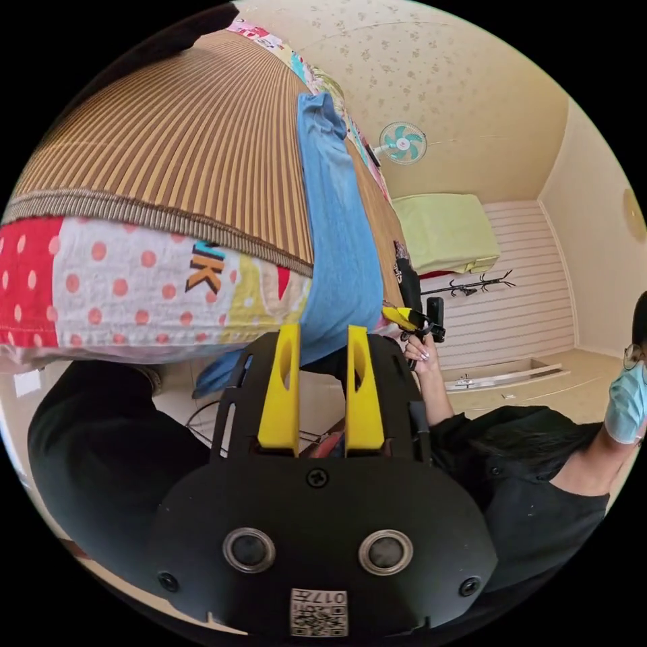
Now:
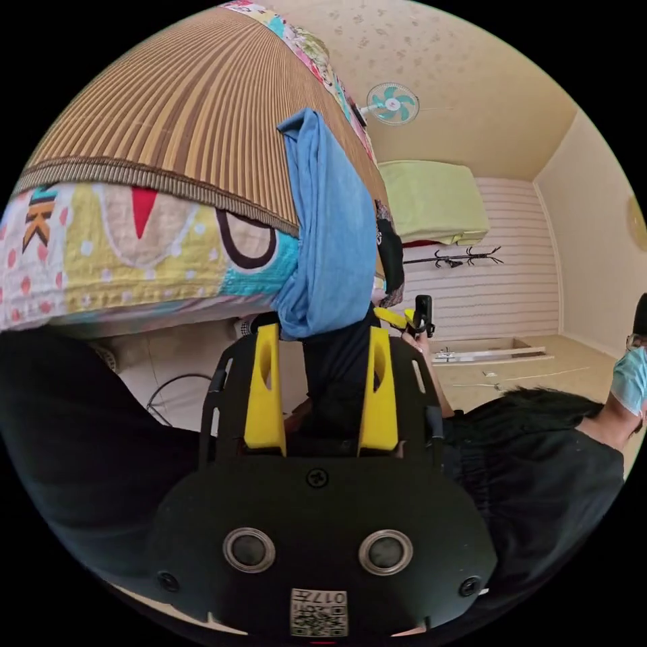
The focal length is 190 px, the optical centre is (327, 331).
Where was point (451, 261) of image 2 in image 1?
[465, 289]
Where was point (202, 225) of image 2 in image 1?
[309, 292]
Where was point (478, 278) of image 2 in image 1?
[493, 303]
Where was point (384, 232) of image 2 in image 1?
[403, 270]
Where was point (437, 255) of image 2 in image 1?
[451, 284]
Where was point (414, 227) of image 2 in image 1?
[428, 259]
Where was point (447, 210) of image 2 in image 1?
[458, 240]
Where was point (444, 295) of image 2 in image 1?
[461, 323]
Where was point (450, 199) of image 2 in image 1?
[461, 229]
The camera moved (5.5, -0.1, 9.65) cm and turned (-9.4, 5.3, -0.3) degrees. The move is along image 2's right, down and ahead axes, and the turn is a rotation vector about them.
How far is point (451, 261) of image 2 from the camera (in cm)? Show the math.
Match in image 1: (465, 289)
Lens distortion: too large to triangulate
Depth ≈ 188.7 cm
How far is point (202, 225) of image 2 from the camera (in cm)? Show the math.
Match in image 1: (309, 292)
Lens distortion: too large to triangulate
Depth ≈ 11.6 cm
